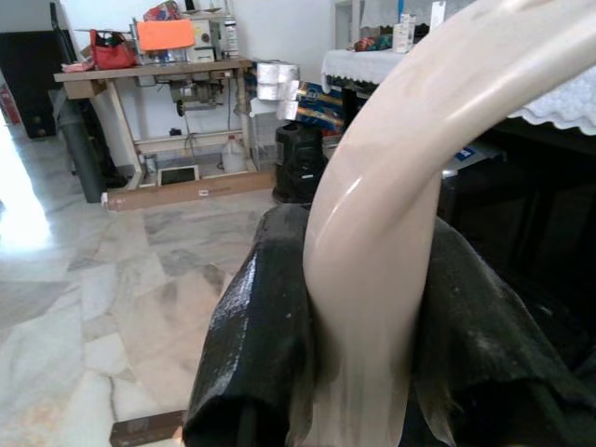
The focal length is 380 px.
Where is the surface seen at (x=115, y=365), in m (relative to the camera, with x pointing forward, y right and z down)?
(1.049, -0.521, 0.410)

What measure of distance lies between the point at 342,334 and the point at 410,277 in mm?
15

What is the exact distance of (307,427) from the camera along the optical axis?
0.213 ft

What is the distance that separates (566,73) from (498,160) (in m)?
1.082

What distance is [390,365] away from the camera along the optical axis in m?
0.067

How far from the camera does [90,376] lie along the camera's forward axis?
40.26 inches

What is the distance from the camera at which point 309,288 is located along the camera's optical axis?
0.198ft

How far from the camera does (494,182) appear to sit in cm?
95.7

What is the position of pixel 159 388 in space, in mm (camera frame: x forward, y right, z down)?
(976, -366, 442)

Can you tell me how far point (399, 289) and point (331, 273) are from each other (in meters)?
0.012

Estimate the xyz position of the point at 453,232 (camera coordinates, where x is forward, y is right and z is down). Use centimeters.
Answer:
(7.5, 3.1, 0.2)

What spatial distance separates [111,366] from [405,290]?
119.6 cm

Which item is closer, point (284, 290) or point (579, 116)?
point (284, 290)

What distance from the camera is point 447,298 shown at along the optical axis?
0.062 m

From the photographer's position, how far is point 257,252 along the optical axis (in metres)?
0.070

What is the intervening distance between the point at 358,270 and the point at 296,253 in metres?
0.014

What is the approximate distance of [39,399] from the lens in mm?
972

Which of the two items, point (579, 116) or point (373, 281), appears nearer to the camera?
point (373, 281)

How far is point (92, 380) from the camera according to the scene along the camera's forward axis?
1010 millimetres

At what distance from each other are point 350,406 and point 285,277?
0.099ft

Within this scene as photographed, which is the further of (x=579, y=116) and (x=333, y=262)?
(x=579, y=116)
